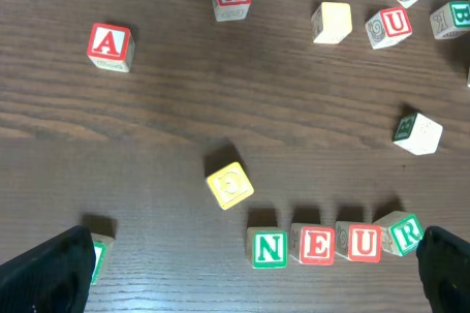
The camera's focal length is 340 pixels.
If this shot were displayed unmirrored, unlike a selfie preview, is the block at [228, 183] on the right or left of the yellow cube at [332, 17]?
Answer: left
Which way would a fan aimed from the yellow cube at [332, 17] at the block at [228, 183] push the air, left or right as seen by the camera?
Answer: left
